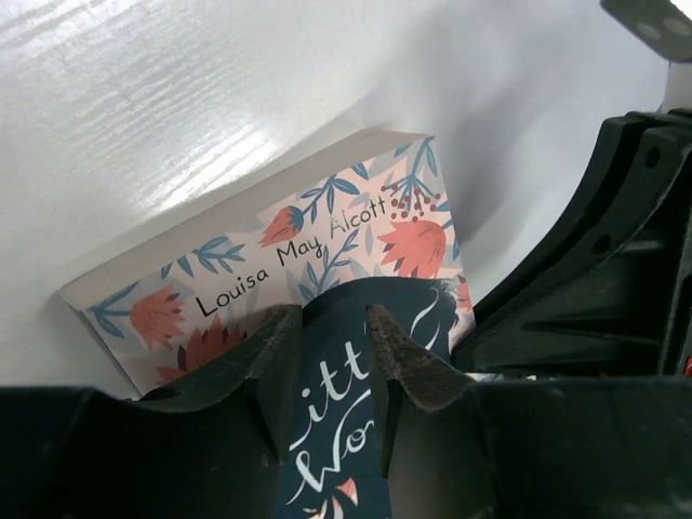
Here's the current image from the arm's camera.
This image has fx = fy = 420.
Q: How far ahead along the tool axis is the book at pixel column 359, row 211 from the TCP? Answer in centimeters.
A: approx. 2.8cm
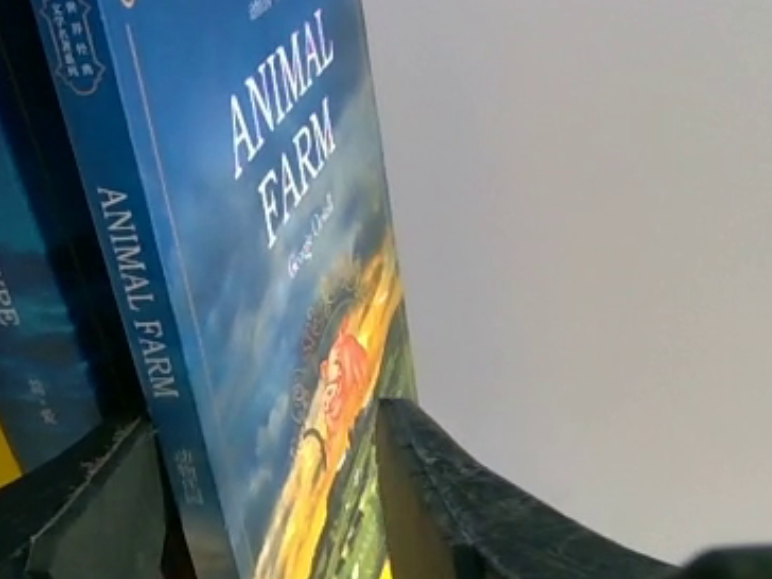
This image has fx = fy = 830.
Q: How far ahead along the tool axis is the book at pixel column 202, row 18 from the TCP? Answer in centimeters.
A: approx. 3.6cm
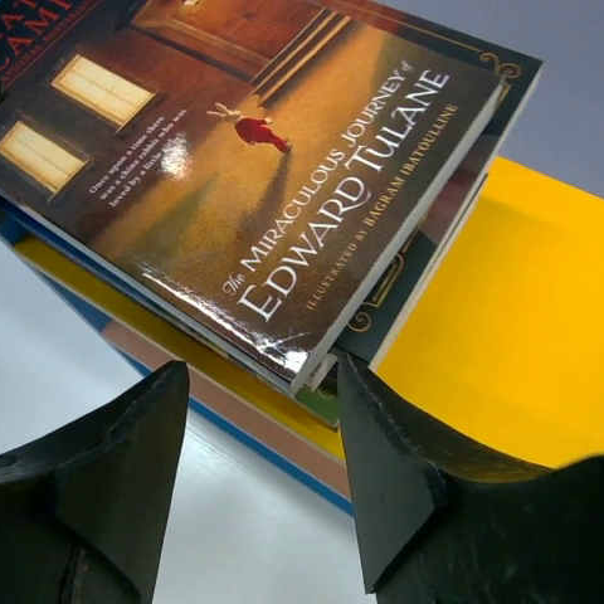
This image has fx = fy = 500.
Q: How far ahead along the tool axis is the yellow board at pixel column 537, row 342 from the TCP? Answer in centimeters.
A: approx. 5.8cm
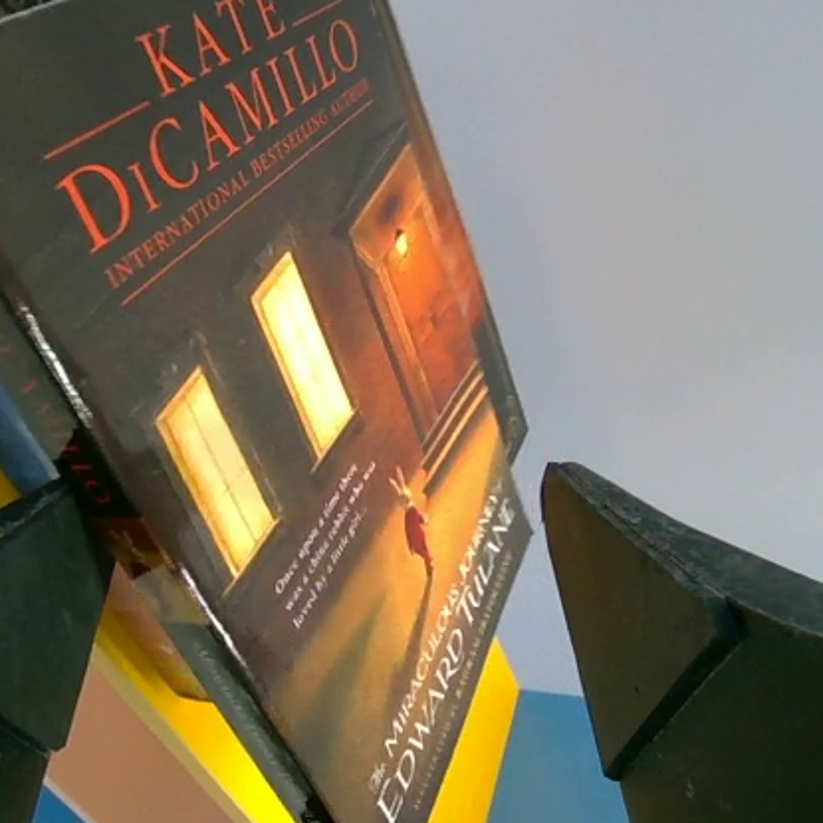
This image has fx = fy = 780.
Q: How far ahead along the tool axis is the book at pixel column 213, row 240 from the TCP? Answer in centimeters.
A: approx. 3.1cm
